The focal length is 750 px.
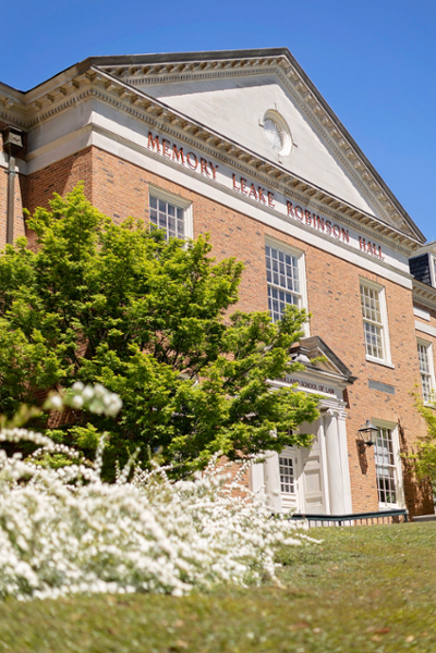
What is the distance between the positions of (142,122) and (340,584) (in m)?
12.2

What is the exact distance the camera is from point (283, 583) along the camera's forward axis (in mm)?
6684

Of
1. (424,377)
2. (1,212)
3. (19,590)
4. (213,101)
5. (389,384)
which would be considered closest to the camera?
(19,590)

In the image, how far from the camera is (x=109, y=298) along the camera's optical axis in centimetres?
1210

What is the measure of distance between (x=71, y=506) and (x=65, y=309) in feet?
23.9

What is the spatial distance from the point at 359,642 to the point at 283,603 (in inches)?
30.8

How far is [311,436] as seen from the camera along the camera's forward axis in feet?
41.8

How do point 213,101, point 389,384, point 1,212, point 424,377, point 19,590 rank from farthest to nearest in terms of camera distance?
point 424,377 > point 389,384 > point 213,101 > point 1,212 > point 19,590

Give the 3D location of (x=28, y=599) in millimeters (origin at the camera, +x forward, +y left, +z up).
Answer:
(4980, 1263, -1823)

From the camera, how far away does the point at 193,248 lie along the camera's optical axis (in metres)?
12.4

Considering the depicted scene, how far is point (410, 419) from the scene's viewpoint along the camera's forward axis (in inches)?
909

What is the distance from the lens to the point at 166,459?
10.8m

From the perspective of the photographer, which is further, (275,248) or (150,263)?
(275,248)

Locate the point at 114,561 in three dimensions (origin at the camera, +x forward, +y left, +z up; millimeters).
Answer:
(5340, 737, -1682)

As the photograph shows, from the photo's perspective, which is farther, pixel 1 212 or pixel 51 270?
pixel 1 212

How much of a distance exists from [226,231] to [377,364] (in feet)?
23.4

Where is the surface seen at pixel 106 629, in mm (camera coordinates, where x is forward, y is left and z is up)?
(4156, 623, -1691)

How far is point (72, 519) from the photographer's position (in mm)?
5527

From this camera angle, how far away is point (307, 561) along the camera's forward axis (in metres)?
8.41

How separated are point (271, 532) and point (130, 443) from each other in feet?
11.4

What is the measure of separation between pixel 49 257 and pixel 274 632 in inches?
357

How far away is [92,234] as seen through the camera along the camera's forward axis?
12.4m

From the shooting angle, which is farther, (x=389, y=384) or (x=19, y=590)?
(x=389, y=384)
